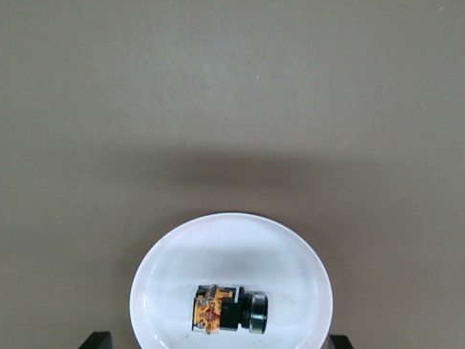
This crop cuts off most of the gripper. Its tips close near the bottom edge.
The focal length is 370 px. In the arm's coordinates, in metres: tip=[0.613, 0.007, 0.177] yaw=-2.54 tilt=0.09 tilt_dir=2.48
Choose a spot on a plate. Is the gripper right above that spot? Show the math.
Plate: at (233, 250)
Where the gripper would land: (228, 236)
Error right in the image ~ 0.005 m
Error up in the image ~ -0.014 m
Image right, in the arm's axes = (cos(yaw), sin(yaw)) = (cos(-2.54), sin(-2.54)) = (-0.824, -0.566)
Image up, in the arm's axes = (-sin(yaw), cos(yaw)) = (0.566, -0.824)
Move = error right * image right + error up * image up = 0.005 * (-0.824, -0.566) + (-0.014) * (0.566, -0.824) = (-0.012, 0.009) m
New position = tip + move = (0.613, 0.007) + (-0.012, 0.009) = (0.601, 0.016) m
Length of the move = sqrt((-0.012)**2 + 0.009**2) = 0.015 m
Lined up (within 0.02 m)? 0.015 < 0.02, so yes
